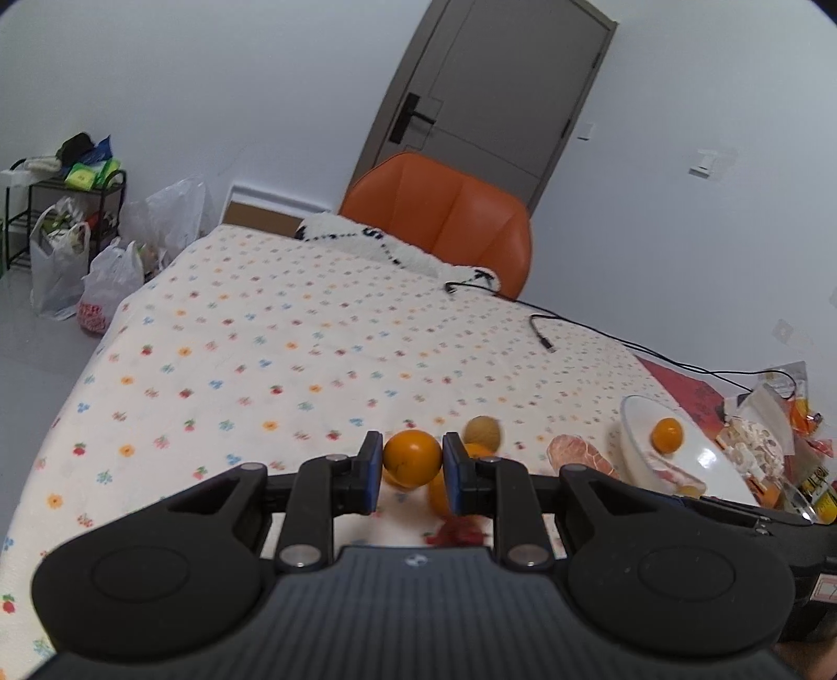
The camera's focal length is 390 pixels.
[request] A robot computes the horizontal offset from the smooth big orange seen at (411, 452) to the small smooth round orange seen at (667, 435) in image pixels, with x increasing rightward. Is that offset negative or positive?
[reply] Positive.
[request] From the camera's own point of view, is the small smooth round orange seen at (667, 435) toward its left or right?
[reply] Right.
